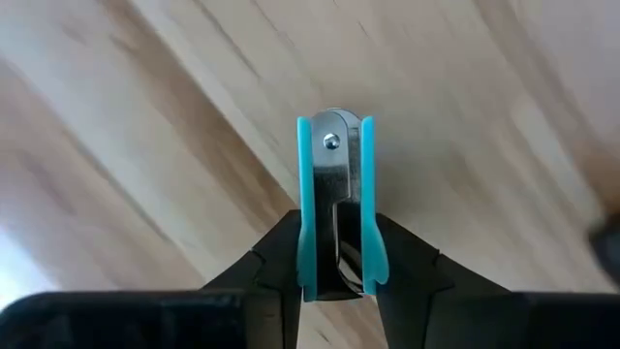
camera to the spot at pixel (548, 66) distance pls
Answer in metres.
Approximately 0.11 m.

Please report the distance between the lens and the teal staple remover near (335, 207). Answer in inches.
Estimated at 4 in.

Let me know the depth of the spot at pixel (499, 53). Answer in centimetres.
Roughly 11 cm.

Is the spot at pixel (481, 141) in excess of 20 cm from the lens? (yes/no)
No

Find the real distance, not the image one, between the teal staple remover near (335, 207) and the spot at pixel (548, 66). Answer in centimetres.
Close to 9 cm.

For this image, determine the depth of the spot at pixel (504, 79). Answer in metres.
Somewhere near 0.11 m.

